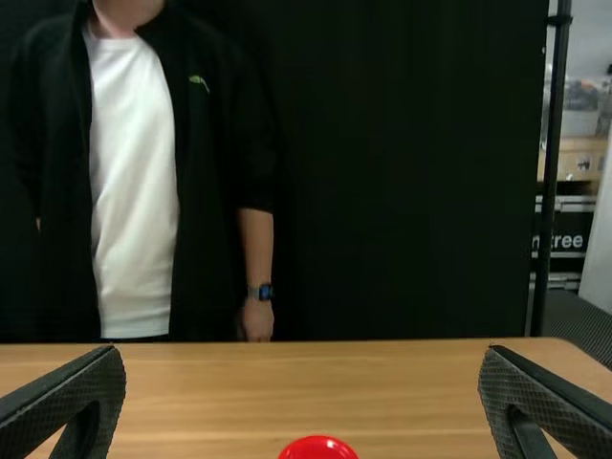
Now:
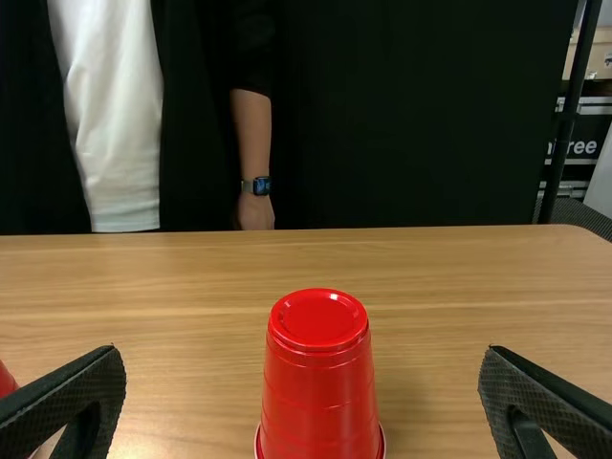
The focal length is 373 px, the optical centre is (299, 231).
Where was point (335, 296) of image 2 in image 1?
[331, 444]
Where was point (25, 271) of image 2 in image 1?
hidden
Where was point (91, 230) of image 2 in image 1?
[100, 337]
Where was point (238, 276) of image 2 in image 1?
[241, 395]
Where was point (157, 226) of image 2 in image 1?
[165, 331]
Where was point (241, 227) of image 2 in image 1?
[245, 331]
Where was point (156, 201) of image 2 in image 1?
[166, 308]
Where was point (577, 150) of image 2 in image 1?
[564, 244]
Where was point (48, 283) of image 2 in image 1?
hidden
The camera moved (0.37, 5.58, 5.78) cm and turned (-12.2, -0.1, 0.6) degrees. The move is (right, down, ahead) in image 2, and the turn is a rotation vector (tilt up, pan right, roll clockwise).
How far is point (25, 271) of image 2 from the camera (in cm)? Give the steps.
Same point in image 1: hidden, so can't triangulate
Estimated depth ≈ 53.6 cm
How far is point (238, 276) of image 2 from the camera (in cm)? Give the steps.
Same point in image 1: (241, 395)
Lens distortion: small
Without the rotation = (241, 395) rotated by (12.2, 0.1, -0.6) degrees = (247, 308)
Shift in y = 308 - 276 = 32 px
Pixels from centre = 308 - 231 = 77 px
Depth = (focal length * move down - pixels from centre * move ahead) / shift = (373 * 5.58 - 77 * 5.78) / 32 = (2081.34 - 445.06) / 32 = 1636.28 / 32 = 51.1 cm
